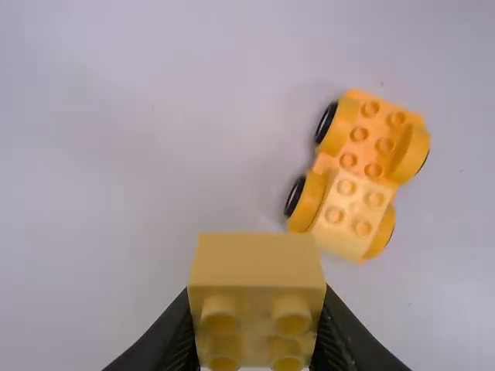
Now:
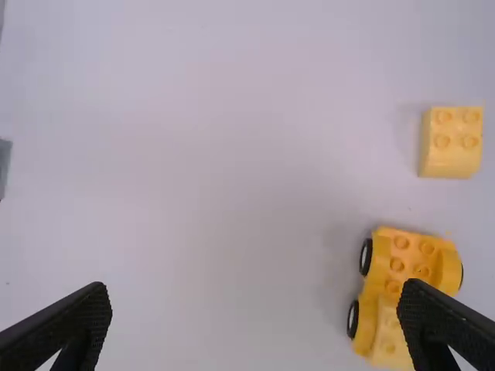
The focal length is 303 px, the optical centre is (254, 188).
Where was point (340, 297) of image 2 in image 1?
[283, 177]
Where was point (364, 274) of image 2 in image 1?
[319, 142]
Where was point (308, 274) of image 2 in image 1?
[251, 143]
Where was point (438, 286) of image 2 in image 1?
[401, 160]
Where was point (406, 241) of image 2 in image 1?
[376, 107]
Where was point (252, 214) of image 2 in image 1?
[199, 56]
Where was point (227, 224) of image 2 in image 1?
[164, 63]
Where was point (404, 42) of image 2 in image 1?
out of view
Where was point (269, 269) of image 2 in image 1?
[205, 129]
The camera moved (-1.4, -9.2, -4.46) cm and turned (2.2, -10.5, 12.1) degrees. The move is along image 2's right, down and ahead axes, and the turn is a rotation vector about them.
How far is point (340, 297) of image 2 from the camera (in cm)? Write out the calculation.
Match in image 1: (283, 177)
Lens distortion: small
With the camera's turn undone = (283, 177) rotated by (-2.2, 10.5, -12.1) degrees = (338, 176)
Shift in y = 176 - 297 = -121 px
Pixels from centre = 176 - 188 = -12 px
Depth = (focal length * move down - pixels from centre * move ahead) / shift = (303 * (-9.2) - (-12) * (-4.46)) / (-121) = (-2787.6 - 53.52) / (-121) = -2841.12 / (-121) = 23.5 cm
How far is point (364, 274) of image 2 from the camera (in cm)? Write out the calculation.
Match in image 1: (319, 142)
Lens distortion: small
With the camera's turn undone = (319, 142) rotated by (-2.2, 10.5, -12.1) degrees = (368, 132)
Shift in y = 132 - 274 = -142 px
Pixels from centre = 132 - 188 = -56 px
Depth = (focal length * move down - pixels from centre * move ahead) / shift = (303 * (-9.2) - (-56) * (-4.46)) / (-142) = (-2787.6 - 249.76) / (-142) = -3037.36 / (-142) = 21.4 cm
